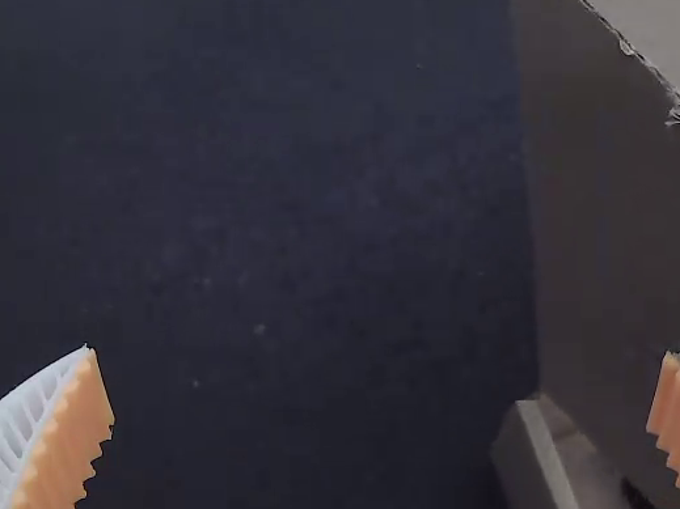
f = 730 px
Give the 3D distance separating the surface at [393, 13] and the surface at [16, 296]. 249 mm.
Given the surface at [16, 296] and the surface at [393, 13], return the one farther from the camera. The surface at [393, 13].
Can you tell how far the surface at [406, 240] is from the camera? 313 mm.
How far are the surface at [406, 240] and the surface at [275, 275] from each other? 59 mm.
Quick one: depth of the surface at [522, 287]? 298 mm.
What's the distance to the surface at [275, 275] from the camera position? 312 mm.
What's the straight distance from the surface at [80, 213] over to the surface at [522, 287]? 213 mm.
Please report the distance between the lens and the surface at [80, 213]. 337 mm.
